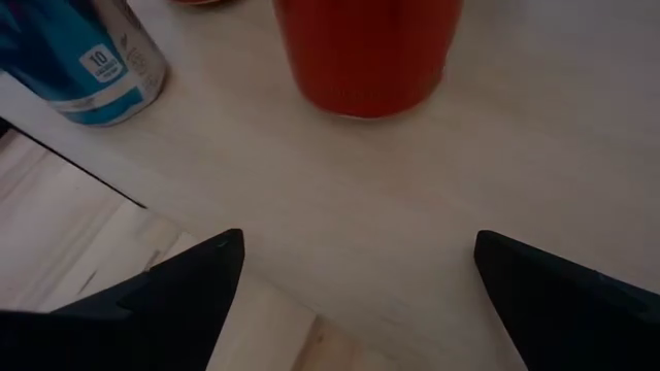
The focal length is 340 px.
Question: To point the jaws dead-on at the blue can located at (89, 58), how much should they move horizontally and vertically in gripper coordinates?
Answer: left: 10.1 cm, up: 5.9 cm

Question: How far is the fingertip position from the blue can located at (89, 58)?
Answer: about 12.3 cm

